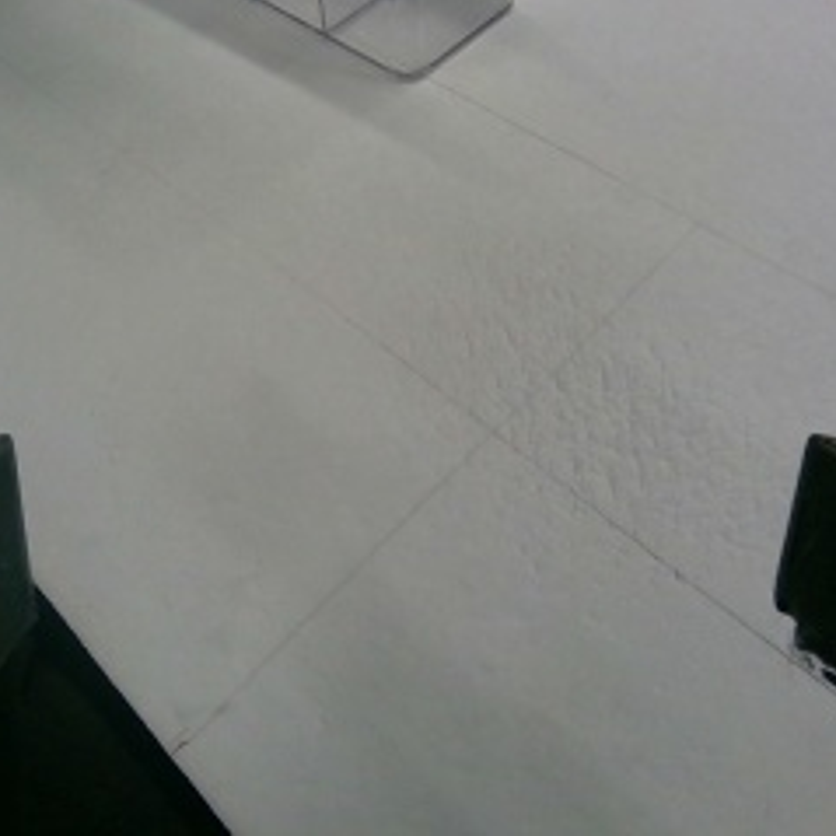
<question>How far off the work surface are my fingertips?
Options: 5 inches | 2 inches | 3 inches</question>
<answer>3 inches</answer>
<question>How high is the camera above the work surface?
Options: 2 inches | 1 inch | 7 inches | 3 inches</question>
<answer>7 inches</answer>
